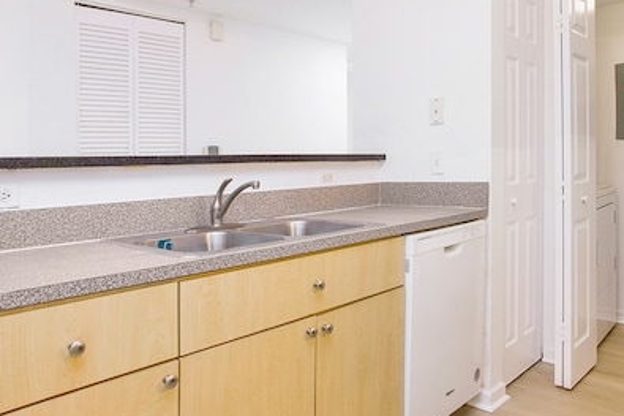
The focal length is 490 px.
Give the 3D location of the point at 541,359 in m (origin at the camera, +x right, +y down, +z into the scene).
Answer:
(1.27, 0.83, 2.78)

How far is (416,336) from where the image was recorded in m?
1.79

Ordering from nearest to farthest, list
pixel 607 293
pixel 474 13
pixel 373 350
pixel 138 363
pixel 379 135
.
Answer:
pixel 138 363 → pixel 373 350 → pixel 474 13 → pixel 379 135 → pixel 607 293

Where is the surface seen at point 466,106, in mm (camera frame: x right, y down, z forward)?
(713, -470, 2218)

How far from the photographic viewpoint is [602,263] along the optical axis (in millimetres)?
2967

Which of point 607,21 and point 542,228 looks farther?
point 607,21

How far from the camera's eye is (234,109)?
407 centimetres

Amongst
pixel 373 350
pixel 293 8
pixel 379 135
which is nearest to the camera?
pixel 373 350

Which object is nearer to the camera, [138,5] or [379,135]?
[379,135]

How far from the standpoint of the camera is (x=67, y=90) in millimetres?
2947

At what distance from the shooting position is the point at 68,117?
117 inches

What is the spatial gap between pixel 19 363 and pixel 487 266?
1851mm

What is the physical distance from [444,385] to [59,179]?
1555 millimetres

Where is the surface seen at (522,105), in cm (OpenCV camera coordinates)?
(106, -52, 243)

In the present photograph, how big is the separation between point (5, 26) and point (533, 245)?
345 cm

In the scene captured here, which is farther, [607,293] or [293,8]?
[293,8]

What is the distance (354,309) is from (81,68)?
2523 millimetres

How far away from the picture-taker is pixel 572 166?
2.34 m

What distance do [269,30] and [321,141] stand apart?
1.23 m

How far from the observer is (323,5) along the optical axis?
3.54m

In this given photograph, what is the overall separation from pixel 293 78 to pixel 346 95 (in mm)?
853

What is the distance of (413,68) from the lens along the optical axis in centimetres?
241

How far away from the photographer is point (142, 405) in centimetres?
110
